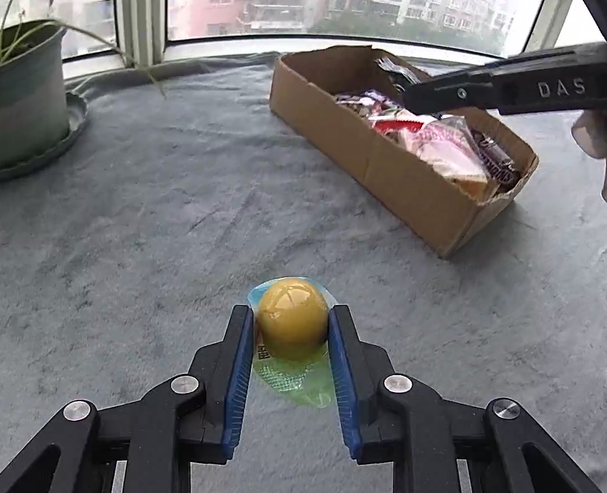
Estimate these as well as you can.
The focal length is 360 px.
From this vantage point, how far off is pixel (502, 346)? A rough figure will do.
around 23 centimeters
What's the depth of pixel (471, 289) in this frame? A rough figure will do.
around 26 centimeters
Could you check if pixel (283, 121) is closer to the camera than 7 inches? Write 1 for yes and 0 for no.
0
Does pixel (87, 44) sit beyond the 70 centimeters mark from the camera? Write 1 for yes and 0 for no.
0
